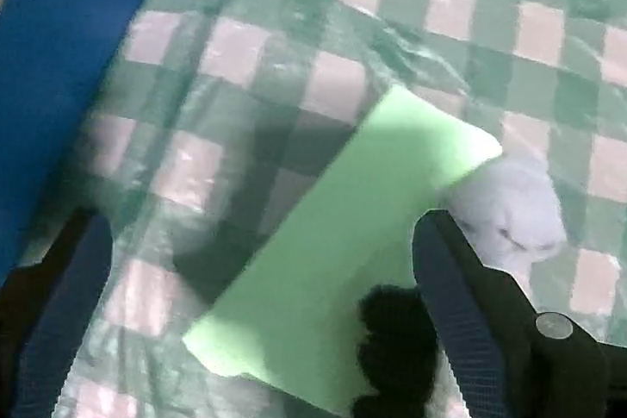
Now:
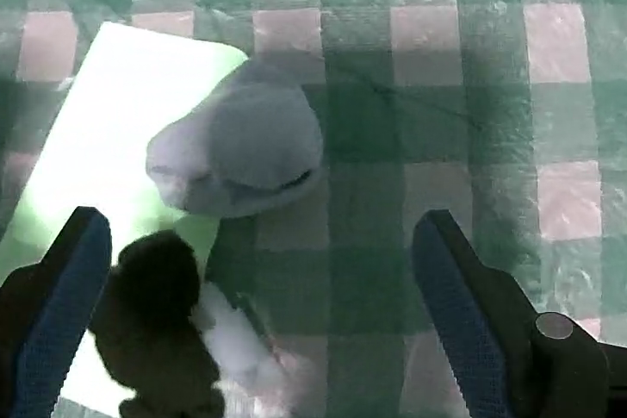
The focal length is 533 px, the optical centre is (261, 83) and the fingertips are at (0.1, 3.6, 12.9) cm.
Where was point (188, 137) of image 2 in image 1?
[484, 198]
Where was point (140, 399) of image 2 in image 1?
[378, 397]
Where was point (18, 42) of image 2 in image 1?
[308, 75]
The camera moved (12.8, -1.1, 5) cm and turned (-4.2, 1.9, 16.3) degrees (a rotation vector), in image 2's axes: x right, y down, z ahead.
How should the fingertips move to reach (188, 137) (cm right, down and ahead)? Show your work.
Match in image 1: (484, 198)
Lens distortion: too large to triangulate
Depth: about 17.8 cm
Right of the camera = (x - centre x) * depth / focal length = (188 - 261) * 17.8 / 533 = -2.4 cm
Down from the camera = (y - centre y) * depth / focal length = (137 - 83) * 17.8 / 533 = 1.8 cm
From the fingertips = (right, down, depth) - fingertips = (-2.4, 1.8, 17.8) - (0.1, 3.6, 12.9) = (-2.5, -1.8, 4.9) cm
Would the fingertips close on that exact spot? no
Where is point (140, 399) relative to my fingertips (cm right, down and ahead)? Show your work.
Match in image 1: (378, 397)
Lens distortion: too large to triangulate
Depth: about 16.7 cm
Right of the camera: about -4.4 cm
Down from the camera: about 11.6 cm
From the fingertips = (right, down, depth) - fingertips = (-4.4, 11.6, 16.7) - (0.1, 3.6, 12.9) = (-4.5, 8.0, 3.8) cm
Would the fingertips close on that exact spot? no
